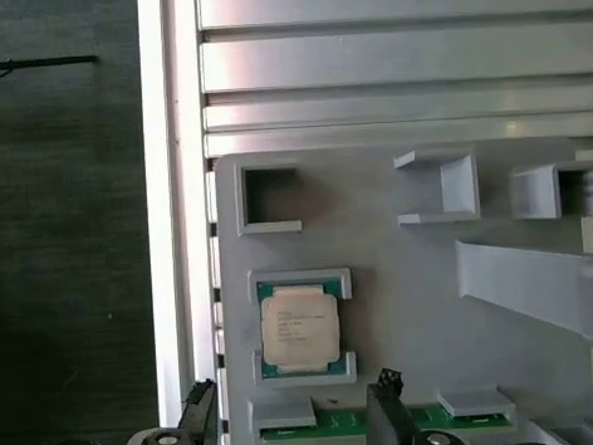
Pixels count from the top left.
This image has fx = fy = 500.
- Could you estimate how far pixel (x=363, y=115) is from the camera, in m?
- approximately 0.31 m
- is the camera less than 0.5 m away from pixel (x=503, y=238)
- yes
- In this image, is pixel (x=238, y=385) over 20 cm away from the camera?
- yes
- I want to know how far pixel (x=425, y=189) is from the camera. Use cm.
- approximately 30 cm
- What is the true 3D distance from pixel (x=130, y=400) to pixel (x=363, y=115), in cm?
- approximately 104 cm
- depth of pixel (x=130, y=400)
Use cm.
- approximately 113 cm
